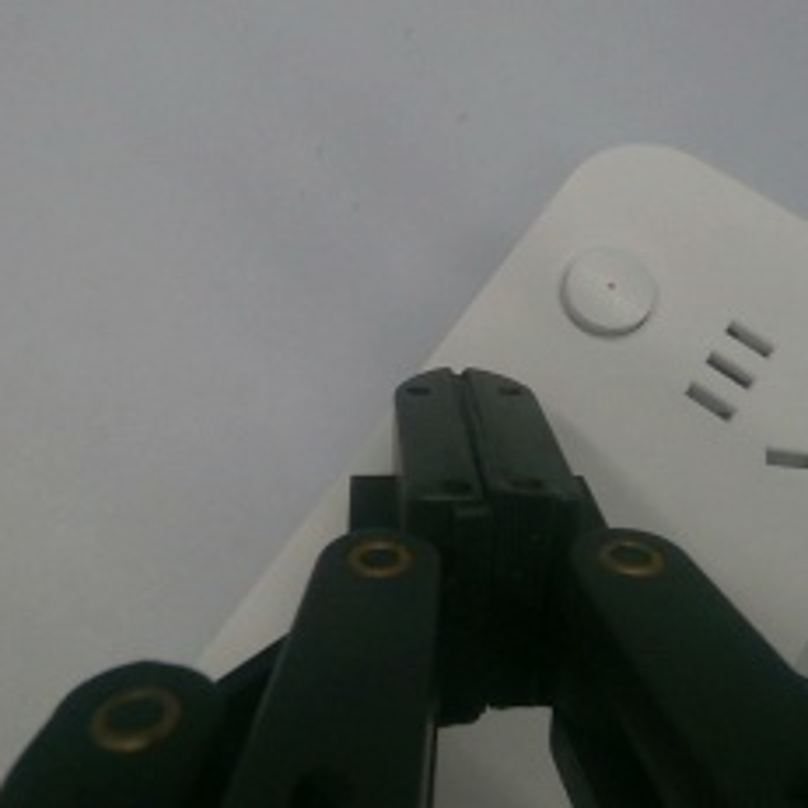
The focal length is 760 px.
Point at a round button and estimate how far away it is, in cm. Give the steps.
Pixel: (606, 292)
Edge pixels: (561, 293), (655, 293)
Apparent size = 655 - 561 = 94 px
Actual size ≈ 1.5 cm
Depth = focal length * actual size / apparent size = 760 * 1.5 / 94 = 12.1 cm
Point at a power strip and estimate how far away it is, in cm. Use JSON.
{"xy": [753, 407], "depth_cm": 11.4}
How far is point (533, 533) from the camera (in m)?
0.072
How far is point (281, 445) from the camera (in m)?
0.144
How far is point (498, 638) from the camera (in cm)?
7.3
